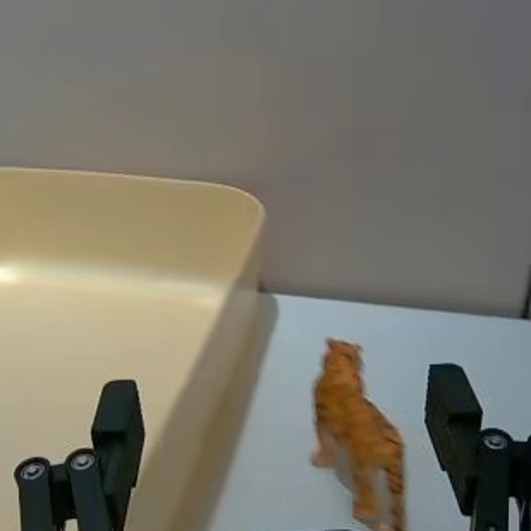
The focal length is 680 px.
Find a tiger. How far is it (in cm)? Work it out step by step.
Location: (351, 428)
Edges: (354, 343), (359, 520)
Span in pixels = √((359 - 354)² + (520 - 343)²) = 177 px
Real span ≈ 8.6 cm
Depth = focal length × real span / span in pixels = 680 × 8.6 / 177 = 33.0 cm
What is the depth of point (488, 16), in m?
0.378
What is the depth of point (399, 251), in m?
0.467
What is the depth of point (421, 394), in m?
0.399
